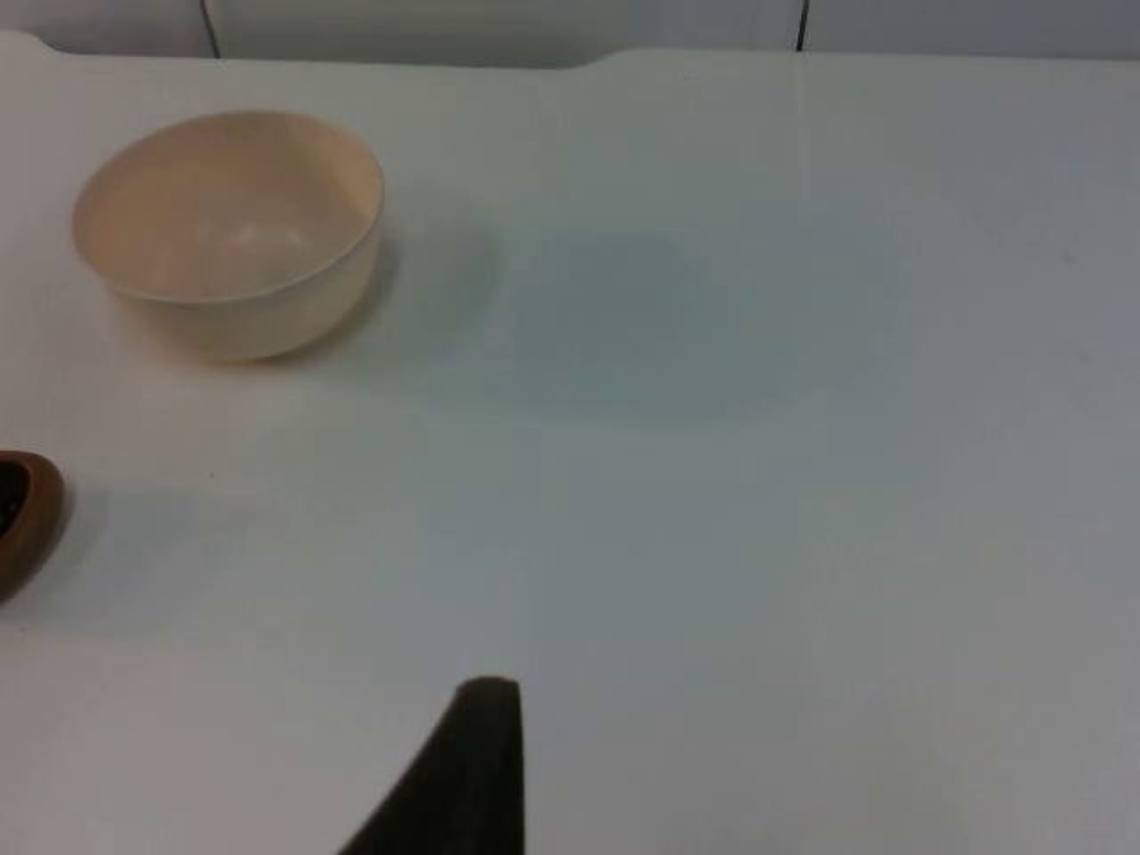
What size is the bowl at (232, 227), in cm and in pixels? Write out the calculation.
Actual size: about 14.4 cm
Opposite edges: (73, 236), (378, 236)
Size in pixels = 378 - 73 = 305 px
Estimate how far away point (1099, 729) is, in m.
0.406
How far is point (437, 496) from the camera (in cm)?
48.7
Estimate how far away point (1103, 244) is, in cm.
58.7
